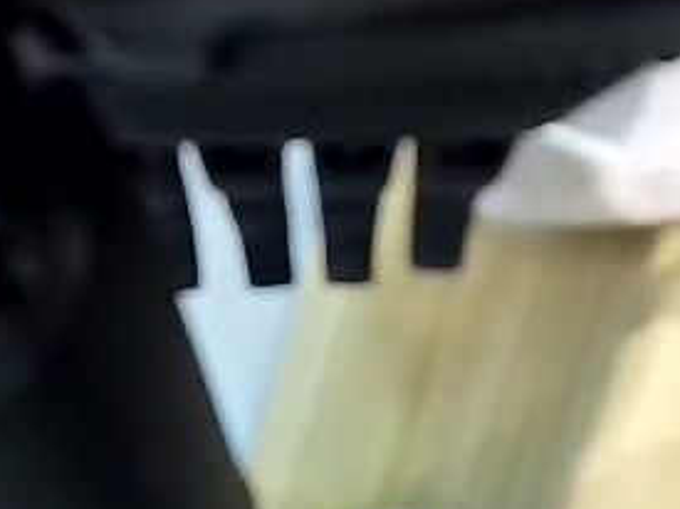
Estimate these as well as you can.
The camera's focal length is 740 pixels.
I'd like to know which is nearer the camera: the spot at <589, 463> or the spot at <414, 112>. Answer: the spot at <414, 112>
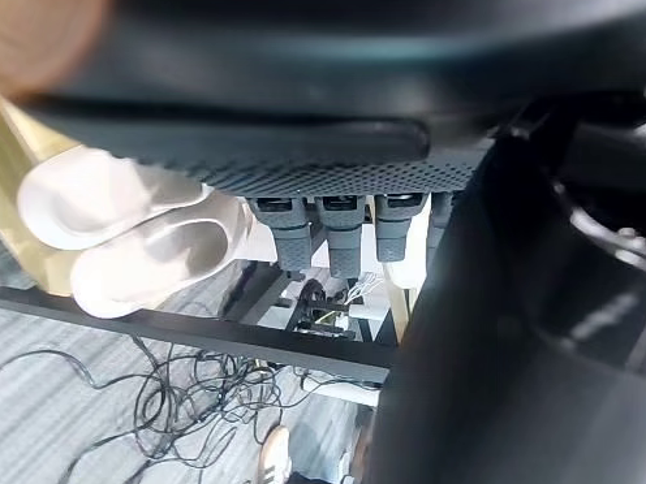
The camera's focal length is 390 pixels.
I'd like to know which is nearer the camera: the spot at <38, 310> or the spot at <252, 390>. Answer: the spot at <38, 310>
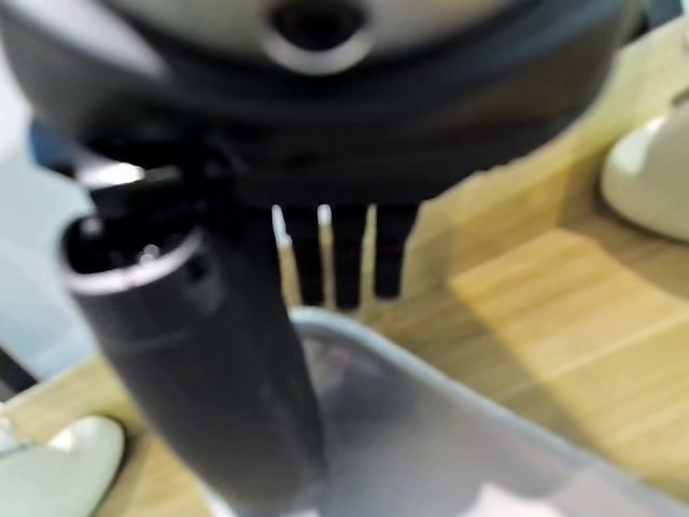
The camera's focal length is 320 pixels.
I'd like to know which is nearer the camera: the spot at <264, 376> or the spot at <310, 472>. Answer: the spot at <264, 376>
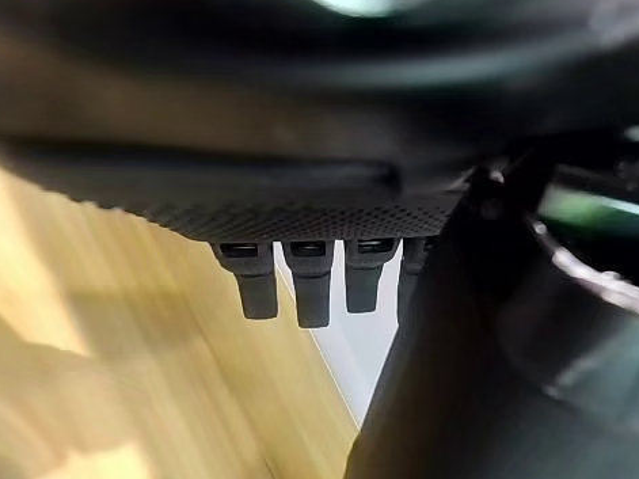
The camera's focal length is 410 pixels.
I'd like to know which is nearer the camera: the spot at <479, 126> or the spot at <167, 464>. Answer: the spot at <479, 126>
